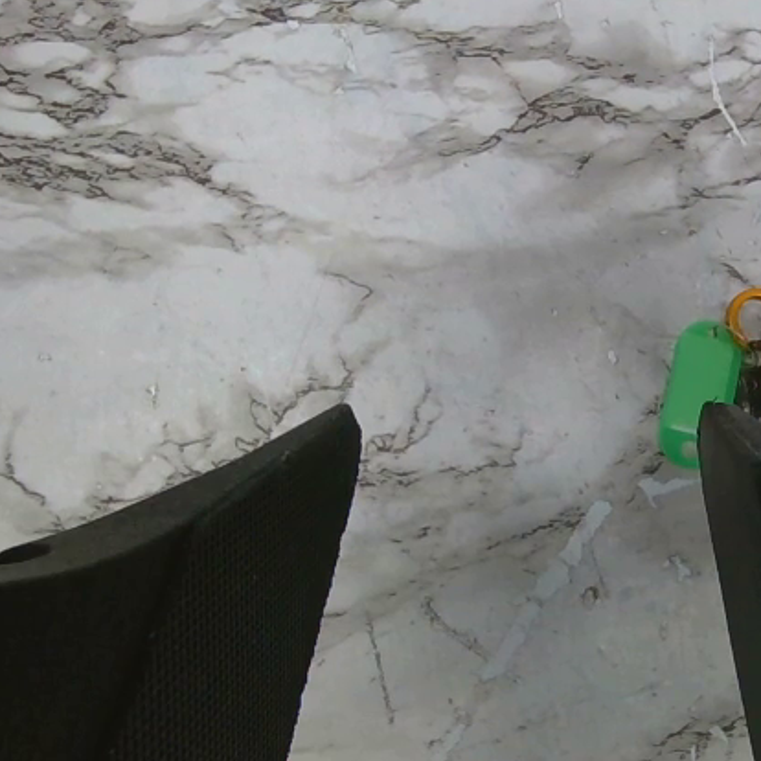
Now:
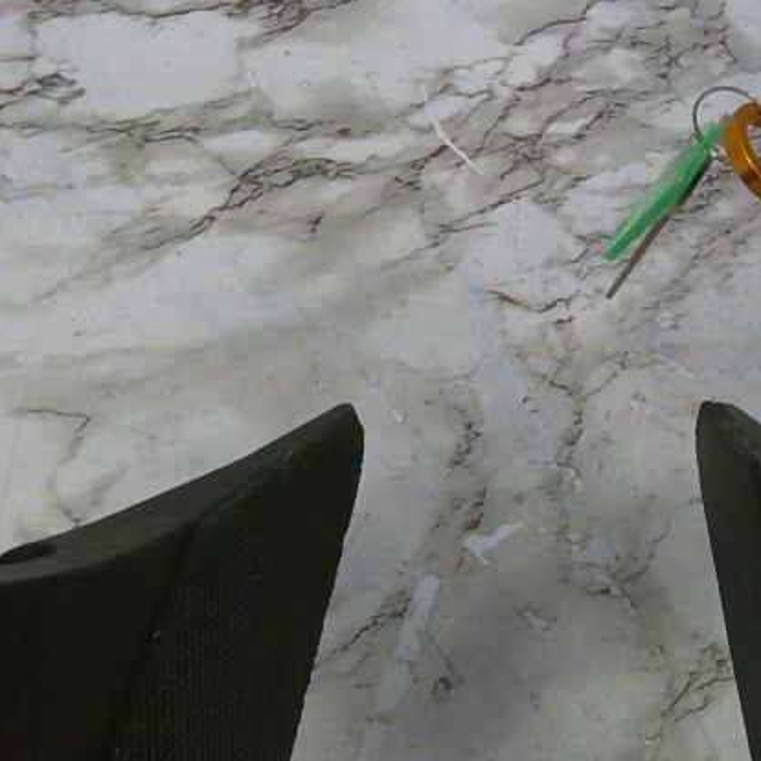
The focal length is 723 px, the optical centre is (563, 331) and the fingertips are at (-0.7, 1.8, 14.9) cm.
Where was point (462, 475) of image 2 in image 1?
[653, 424]
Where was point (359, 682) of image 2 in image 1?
[527, 568]
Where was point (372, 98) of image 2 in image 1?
[661, 48]
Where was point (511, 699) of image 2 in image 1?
[644, 624]
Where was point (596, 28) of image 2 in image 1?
out of view
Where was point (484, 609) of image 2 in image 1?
[641, 543]
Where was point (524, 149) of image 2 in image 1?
out of view
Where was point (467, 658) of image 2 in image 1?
[617, 579]
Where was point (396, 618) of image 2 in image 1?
[568, 527]
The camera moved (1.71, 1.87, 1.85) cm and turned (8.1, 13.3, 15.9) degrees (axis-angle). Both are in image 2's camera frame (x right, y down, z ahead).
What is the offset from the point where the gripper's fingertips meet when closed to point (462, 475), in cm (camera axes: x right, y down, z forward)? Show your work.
Same point in image 1: (653, 424)
Lens distortion: small
Corrected for the turn = (653, 424) rotated by (-8.1, -13.3, -15.9) degrees = (523, 523)
Parallax in x = 523 - 462 = 61 px
Pixels from centre = 523 - 563 = -40 px
Depth = (focal length × move right - pixels from centre × move ahead) / parallax = (723 × 1.71 - (-40) × 1.85) / 61 = (1236.33 - (-74)) / 61 = 1310.33 / 61 = 21.5 cm
Right of the camera = (x - centre x) × depth / focal length = (462 - 563) × 21.5 / 723 = -3.0 cm
Down from the camera = (y - centre y) × depth / focal length = (475 - 331) × 21.5 / 723 = 4.3 cm
From the fingertips = (right, down, depth) - fingertips = (-3.0, 4.3, 21.5) - (-0.7, 1.8, 14.9) = (-2.3, 2.5, 6.6) cm
If I closed now, would that point be between the fingertips? no
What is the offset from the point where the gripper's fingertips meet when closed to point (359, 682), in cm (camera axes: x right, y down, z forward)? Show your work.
Same point in image 1: (527, 568)
Lens distortion: small
Corrected for the turn = (527, 568) rotated by (-8.1, -13.3, -15.9) degrees = (437, 721)
Parallax in x = 437 - 359 = 78 px
Pixels from centre = 437 - 563 = -126 px
Depth = (focal length × move right - pixels from centre × move ahead) / parallax = (723 × 1.71 - (-126) × 1.85) / 78 = (1236.33 - (-233.1)) / 78 = 1469.43 / 78 = 18.8 cm
Right of the camera = (x - centre x) × depth / focal length = (359 - 563) × 18.8 / 723 = -5.3 cm
Down from the camera = (y - centre y) × depth / focal length = (682 - 331) × 18.8 / 723 = 9.1 cm
From the fingertips = (right, down, depth) - fingertips = (-5.3, 9.1, 18.8) - (-0.7, 1.8, 14.9) = (-4.6, 7.3, 3.9) cm
If I closed now, would that point be between the fingertips? no
